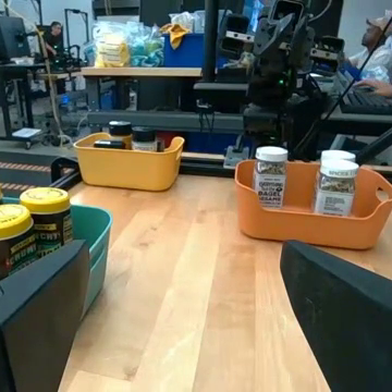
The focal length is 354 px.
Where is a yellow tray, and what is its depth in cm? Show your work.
Pixel: (128, 163)
Edges: (78, 158), (180, 164)
Size in the image = √((180 - 78)² + (164 - 158)²) = 102 px
Actual size ≈ 19.6 cm
Depth = focal length × actual size / size in the image = 354 × 19.6 / 102 = 68.0 cm
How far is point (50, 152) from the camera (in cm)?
381.0
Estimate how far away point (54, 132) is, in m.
4.15
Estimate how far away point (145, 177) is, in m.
0.66
